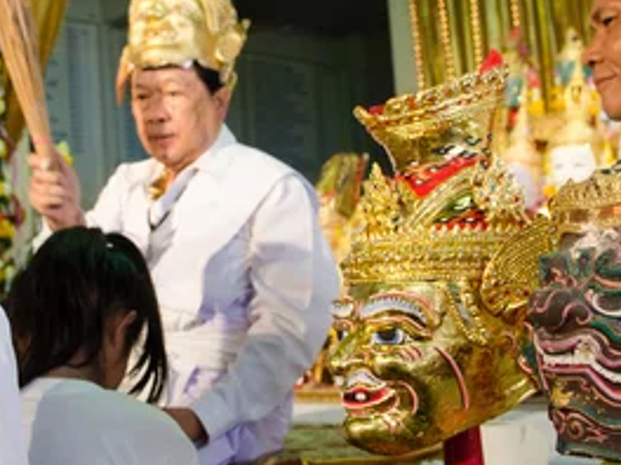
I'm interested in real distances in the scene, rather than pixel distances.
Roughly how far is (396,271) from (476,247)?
3.7 inches

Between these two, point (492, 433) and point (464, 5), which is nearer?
point (492, 433)

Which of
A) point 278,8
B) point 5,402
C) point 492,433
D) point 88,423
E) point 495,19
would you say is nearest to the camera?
point 5,402

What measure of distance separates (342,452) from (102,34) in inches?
232

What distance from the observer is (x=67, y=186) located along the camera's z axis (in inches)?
94.5

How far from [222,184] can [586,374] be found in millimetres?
1593

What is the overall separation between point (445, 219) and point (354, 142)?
9.76m

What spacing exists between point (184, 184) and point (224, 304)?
32cm

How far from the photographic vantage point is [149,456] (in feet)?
5.19

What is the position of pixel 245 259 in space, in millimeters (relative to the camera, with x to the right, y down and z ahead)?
(-152, 63, 2400)

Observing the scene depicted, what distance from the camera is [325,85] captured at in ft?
35.1

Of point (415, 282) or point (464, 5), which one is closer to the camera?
point (415, 282)

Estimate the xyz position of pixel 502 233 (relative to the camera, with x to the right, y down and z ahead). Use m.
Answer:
(0.22, 0.00, 1.21)

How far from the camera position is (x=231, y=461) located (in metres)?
2.30

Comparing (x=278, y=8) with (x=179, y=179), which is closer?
(x=179, y=179)

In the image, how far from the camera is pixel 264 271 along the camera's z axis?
7.72ft

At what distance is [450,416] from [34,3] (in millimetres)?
3322

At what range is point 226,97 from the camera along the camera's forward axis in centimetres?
260

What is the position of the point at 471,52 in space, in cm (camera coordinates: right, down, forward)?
(108, -122, 704)

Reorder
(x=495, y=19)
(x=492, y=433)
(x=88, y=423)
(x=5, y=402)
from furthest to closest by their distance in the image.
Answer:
(x=495, y=19) → (x=492, y=433) → (x=88, y=423) → (x=5, y=402)

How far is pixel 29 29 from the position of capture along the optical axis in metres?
2.69

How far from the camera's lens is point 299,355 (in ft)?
7.47

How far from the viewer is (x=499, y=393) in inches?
48.4
